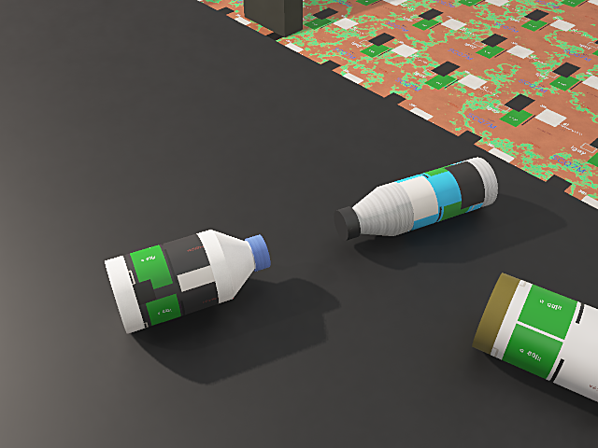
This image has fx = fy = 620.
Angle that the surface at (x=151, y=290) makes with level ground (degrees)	48 degrees
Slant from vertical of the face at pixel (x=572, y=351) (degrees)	41 degrees
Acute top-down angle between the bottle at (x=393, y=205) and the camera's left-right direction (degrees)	24 degrees
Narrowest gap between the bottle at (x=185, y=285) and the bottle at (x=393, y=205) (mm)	79 millimeters
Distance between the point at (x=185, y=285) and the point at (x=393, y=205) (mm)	204 millimeters
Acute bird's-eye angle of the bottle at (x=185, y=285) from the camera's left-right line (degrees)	23 degrees
